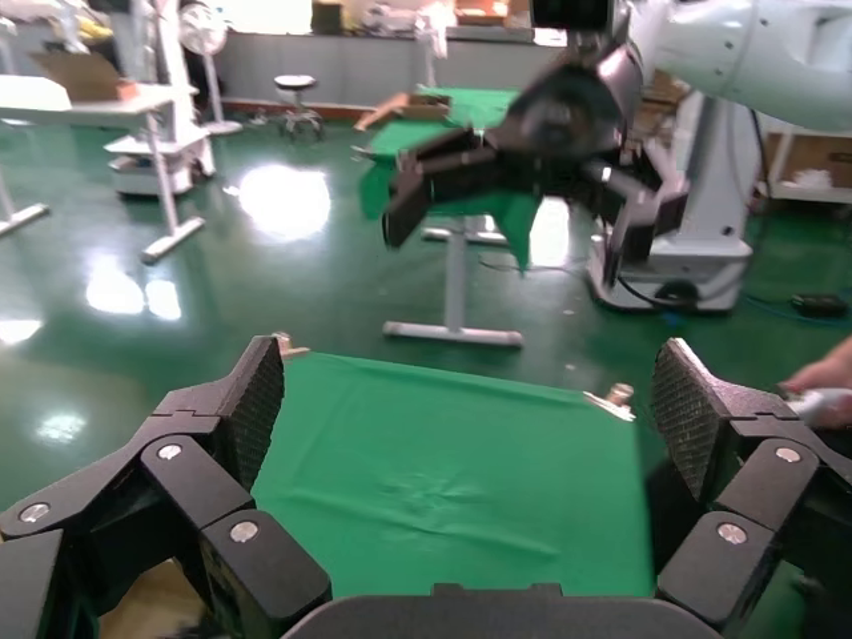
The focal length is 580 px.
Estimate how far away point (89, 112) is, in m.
3.299
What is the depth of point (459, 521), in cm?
80.5
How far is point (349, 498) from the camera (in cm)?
83.8
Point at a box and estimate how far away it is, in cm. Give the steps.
Pixel: (84, 72)
Edges: (83, 53), (83, 101)
Span in pixels = 101 − 53 = 48 px
Physical span ≈ 28.0 cm
Depth = focal length × physical span / span in pixels = 580 × 28.0 / 48 = 338.3 cm
